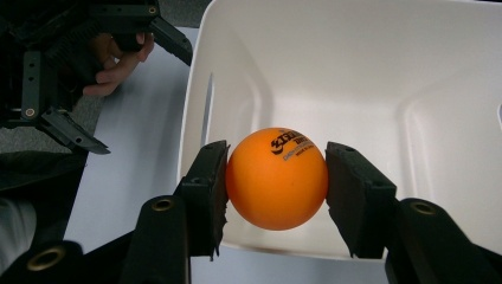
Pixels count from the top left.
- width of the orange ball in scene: 1.3 in
